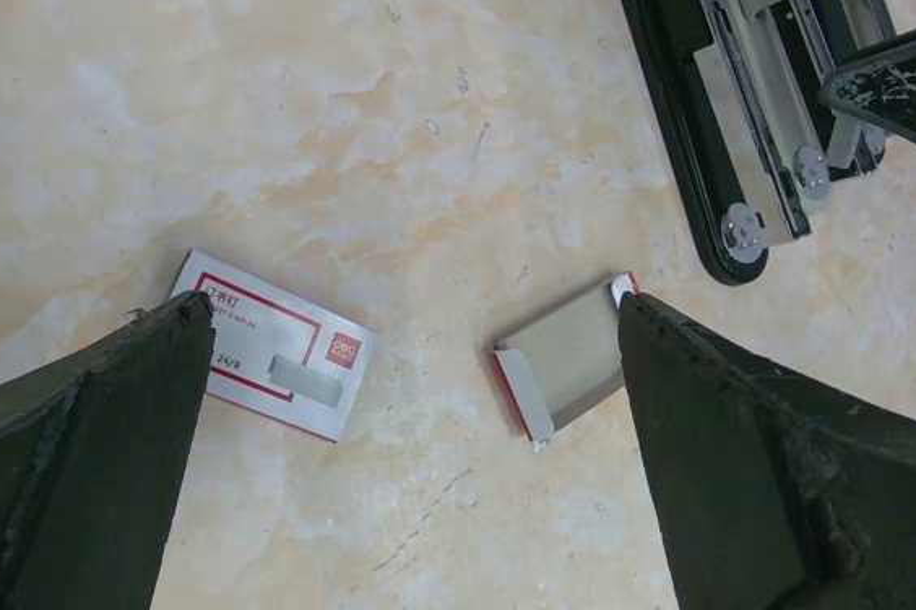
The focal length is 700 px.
To center on the red-and-white box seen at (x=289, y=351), the arm must translate left.
